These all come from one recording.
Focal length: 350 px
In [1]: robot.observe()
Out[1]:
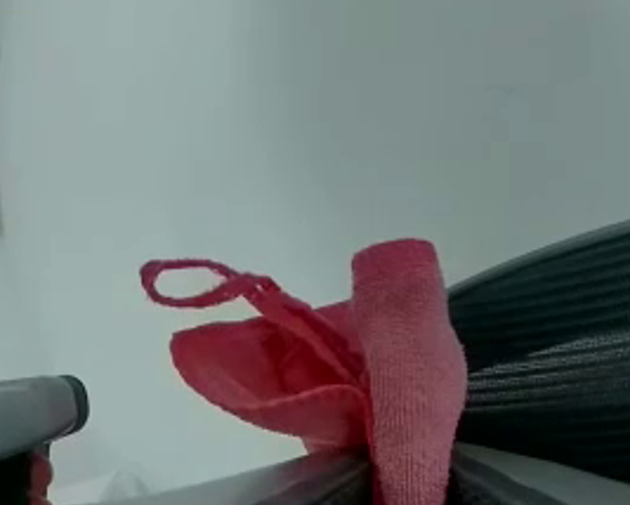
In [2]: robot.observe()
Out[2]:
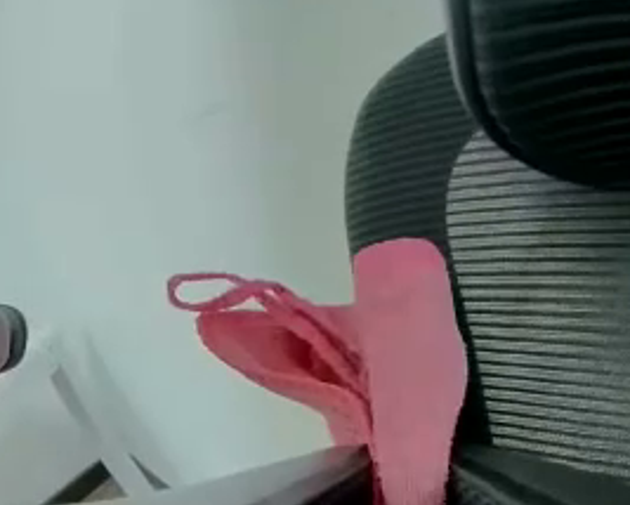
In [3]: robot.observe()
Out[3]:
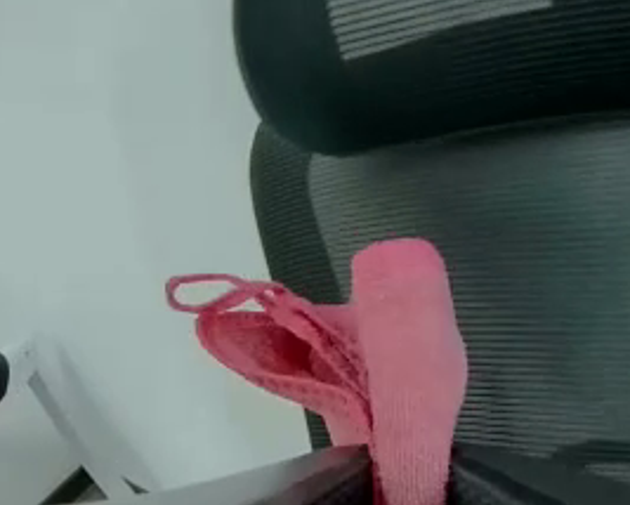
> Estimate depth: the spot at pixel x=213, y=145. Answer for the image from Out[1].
349mm
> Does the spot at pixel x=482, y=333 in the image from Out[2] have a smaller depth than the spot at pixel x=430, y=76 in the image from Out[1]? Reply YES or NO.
YES
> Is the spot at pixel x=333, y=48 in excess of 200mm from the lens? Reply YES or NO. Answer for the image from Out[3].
NO
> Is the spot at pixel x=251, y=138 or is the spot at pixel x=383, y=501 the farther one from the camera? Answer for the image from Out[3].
the spot at pixel x=251, y=138
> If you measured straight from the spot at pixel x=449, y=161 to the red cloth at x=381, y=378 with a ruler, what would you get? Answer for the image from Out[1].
167mm
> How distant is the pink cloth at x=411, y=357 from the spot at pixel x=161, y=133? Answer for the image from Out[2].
351mm
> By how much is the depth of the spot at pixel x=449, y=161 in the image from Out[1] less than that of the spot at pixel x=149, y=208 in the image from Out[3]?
260mm
